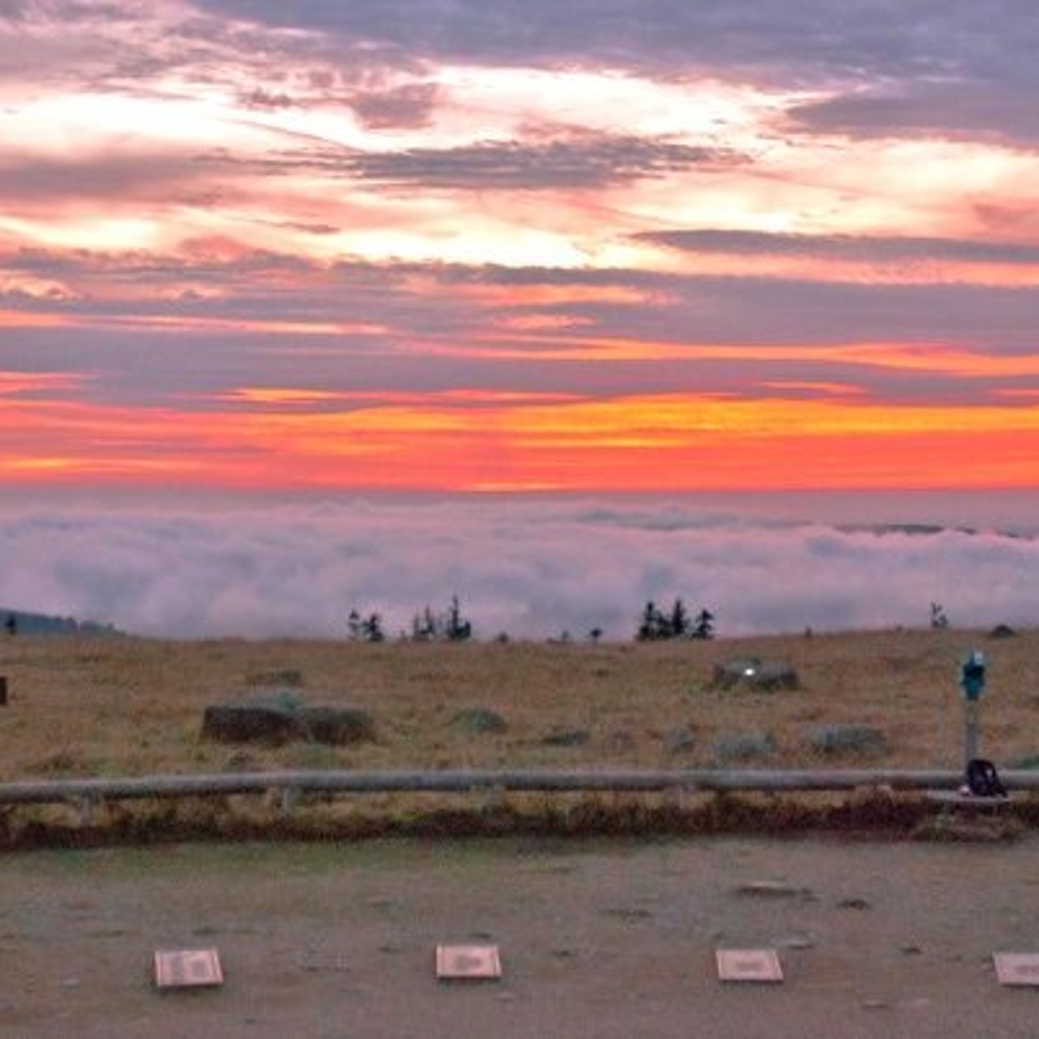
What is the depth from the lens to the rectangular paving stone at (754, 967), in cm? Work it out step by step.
Opposite edges: (715, 965), (782, 966)
True span across the view ~ 39.3 cm
Apparent span = sqrt((782 - 715)**2 + (966 - 965)**2) = 67 px
Focal length ~ 2320 px
Depth = focal length * true span / apparent span = 2320 * 39.3 / 67 = 1360.8 cm
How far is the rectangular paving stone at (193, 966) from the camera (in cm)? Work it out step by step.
Opposite edges: (153, 971), (223, 966)
True span across the view ~ 40.4 cm
Apparent span = sqrt((223 - 153)**2 + (971 - 966)**2) = 70 px
Depth = focal length * true span / apparent span = 2320 * 40.4 / 70 = 1339.0 cm
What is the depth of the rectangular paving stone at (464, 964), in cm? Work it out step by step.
Opposite edges: (434, 962), (501, 962)
True span across the view ~ 39.6 cm
Apparent span = 501 - 434 = 67 px
Depth = focal length * true span / apparent span = 2320 * 39.6 / 67 = 1371.2 cm
